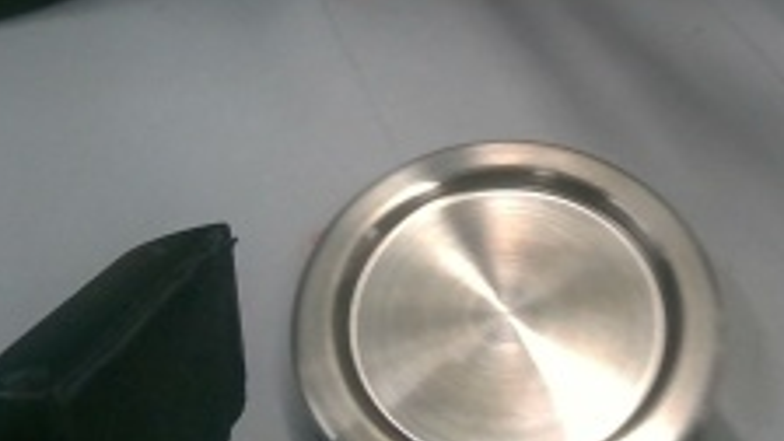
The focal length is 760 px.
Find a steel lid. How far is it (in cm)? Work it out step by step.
Position in the image: (509, 306)
Edges: (299, 351), (715, 351)
Span in the image = 715 - 299 = 416 px
Physical span ~ 6.7 cm
Depth = focal length * physical span / span in the image = 760 * 6.7 / 416 = 12.2 cm
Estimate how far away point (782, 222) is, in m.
0.158
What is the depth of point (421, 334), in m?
0.125
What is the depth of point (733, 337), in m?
0.143
